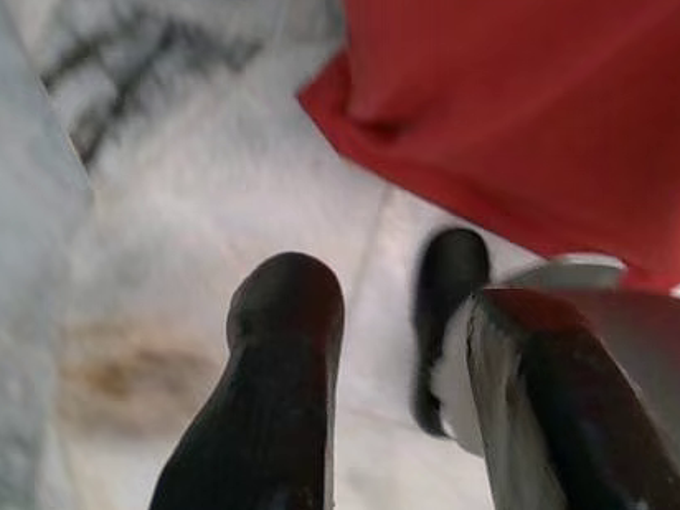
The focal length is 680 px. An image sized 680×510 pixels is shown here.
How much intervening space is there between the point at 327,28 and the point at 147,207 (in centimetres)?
22.8

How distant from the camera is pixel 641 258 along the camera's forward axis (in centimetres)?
47.2

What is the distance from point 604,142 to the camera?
339 millimetres

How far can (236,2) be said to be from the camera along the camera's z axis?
59.5 centimetres

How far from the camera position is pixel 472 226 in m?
0.607

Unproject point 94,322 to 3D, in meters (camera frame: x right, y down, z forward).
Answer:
(-0.229, 0.063, 0.631)

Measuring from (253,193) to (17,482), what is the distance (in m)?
0.363

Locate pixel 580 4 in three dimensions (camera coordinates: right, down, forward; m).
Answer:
(0.092, -0.096, 0.256)

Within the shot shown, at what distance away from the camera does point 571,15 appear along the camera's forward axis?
0.263m

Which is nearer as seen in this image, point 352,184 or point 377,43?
point 377,43

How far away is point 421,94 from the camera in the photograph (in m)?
0.377

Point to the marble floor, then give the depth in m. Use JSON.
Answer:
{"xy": [7, 253], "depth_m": 0.630}

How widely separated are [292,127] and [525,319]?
1.772 ft

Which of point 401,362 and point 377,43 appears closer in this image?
point 377,43

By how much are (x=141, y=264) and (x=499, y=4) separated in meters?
0.442

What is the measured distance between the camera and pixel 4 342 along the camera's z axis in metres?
0.638

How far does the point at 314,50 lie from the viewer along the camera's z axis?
1.946 ft
